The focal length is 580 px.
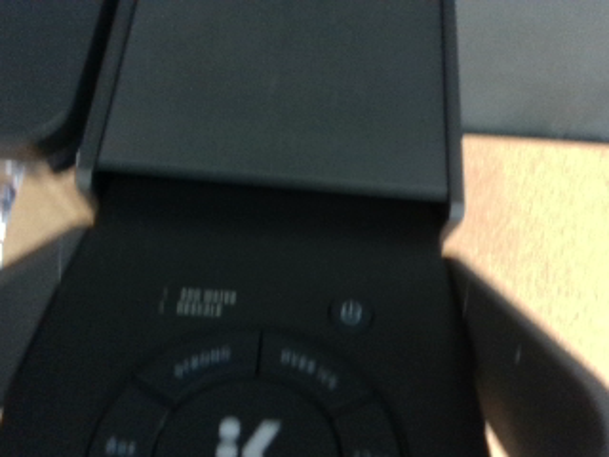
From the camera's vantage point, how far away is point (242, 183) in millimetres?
179

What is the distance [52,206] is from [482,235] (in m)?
0.388

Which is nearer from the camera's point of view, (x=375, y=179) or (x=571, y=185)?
(x=375, y=179)

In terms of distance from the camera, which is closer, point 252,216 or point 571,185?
point 252,216

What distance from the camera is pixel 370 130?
0.624 ft

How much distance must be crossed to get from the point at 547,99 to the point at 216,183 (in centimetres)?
44.6

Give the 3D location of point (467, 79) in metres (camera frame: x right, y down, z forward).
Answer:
(0.135, -0.131, 0.515)

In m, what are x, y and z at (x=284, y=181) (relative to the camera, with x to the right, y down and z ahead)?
(-0.009, -0.014, 0.180)

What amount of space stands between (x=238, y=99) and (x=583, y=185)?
17.65 inches

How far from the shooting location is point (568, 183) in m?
0.545

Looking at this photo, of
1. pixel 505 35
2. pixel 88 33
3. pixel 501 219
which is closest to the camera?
pixel 88 33

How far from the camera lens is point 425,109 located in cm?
19.5

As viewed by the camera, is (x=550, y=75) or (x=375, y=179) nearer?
(x=375, y=179)

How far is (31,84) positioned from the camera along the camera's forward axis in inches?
7.35

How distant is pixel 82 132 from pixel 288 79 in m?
0.069

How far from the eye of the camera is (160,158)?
17.9 centimetres

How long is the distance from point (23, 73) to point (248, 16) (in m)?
0.076

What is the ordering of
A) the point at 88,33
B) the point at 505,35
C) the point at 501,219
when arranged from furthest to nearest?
the point at 501,219, the point at 505,35, the point at 88,33

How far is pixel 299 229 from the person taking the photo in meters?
0.169

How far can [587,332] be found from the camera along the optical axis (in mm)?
489

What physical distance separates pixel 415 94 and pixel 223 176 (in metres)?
0.071

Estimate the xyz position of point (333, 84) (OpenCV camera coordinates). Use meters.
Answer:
(0.007, -0.048, 0.197)

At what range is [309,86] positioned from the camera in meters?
0.195
